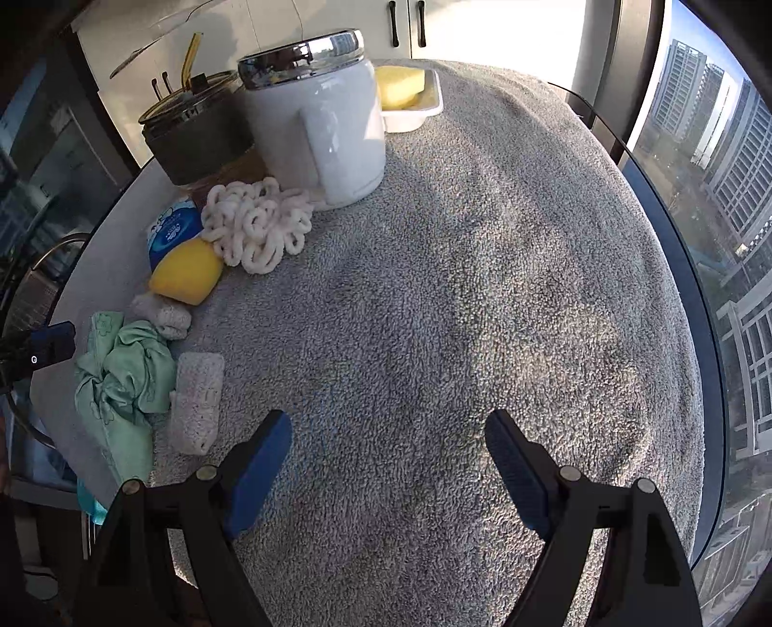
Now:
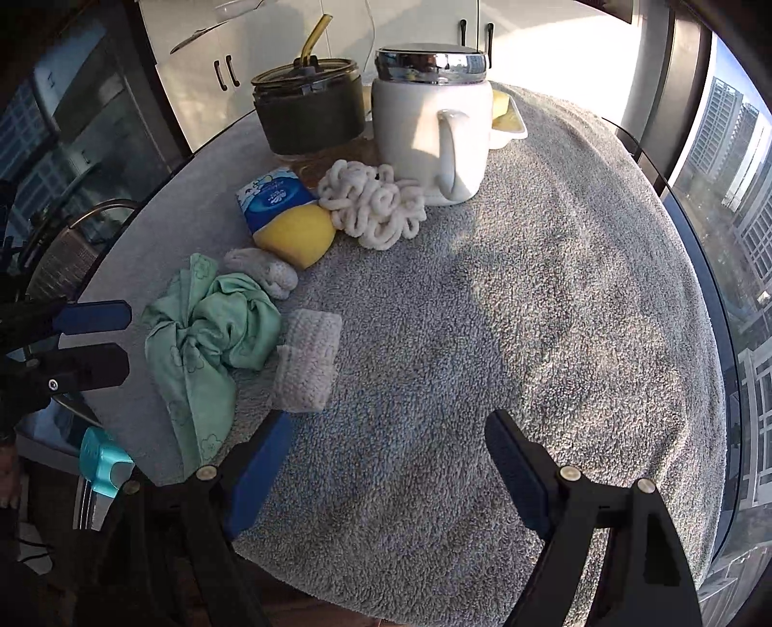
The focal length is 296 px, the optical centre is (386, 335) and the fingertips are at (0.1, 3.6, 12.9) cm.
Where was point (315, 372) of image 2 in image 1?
[195, 418]
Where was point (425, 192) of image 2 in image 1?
[310, 199]
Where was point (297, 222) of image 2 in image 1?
[179, 263]
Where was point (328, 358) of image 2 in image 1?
[208, 401]
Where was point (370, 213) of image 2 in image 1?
[245, 238]
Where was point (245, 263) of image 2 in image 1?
[146, 309]
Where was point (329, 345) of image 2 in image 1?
[209, 388]
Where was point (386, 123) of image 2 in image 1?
[261, 133]
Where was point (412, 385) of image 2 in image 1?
[291, 421]
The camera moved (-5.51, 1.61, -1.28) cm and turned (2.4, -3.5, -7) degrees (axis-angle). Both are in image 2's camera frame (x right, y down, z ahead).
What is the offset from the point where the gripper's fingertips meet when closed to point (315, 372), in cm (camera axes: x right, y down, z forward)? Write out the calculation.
In image 1: (195, 418)
Lens distortion: too large to triangulate
Depth by eye ≈ 13.1 cm
Right of the camera = (x - centre x) · depth / focal length = (315 - 386) · 13.1 / 296 = -3.1 cm
Down from the camera = (y - centre y) · depth / focal length = (372 - 335) · 13.1 / 296 = 1.6 cm
Offset = (right, down, depth) - fingertips = (-3.1, 1.6, 13.1) - (0.1, 3.6, 12.9) = (-3.2, -2.0, 0.2) cm
Is that point where the fingertips would close? no
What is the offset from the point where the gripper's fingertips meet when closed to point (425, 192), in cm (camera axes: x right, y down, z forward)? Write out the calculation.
In image 1: (310, 199)
Lens distortion: too large to triangulate
Depth by eye ≈ 19.7 cm
Right of the camera ≈ 2.8 cm
Down from the camera ≈ -10.4 cm
Offset = (right, down, depth) - fingertips = (2.8, -10.4, 19.7) - (0.1, 3.6, 12.9) = (2.7, -14.0, 6.8) cm
Is that point where the fingertips would close? no
